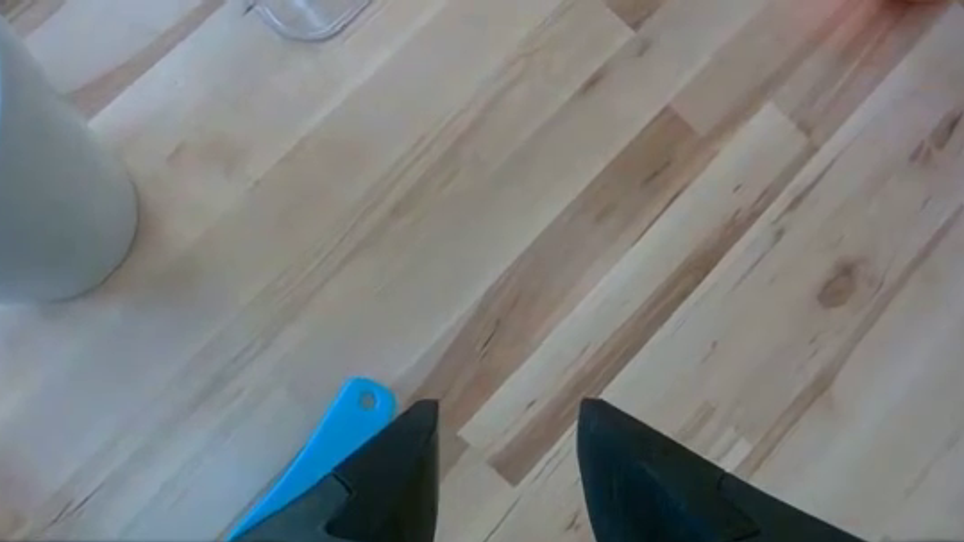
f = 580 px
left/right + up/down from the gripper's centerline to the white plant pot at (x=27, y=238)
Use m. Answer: Left by 0.178 m / up by 0.012 m.
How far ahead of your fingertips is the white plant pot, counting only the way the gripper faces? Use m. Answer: About 0.122 m.
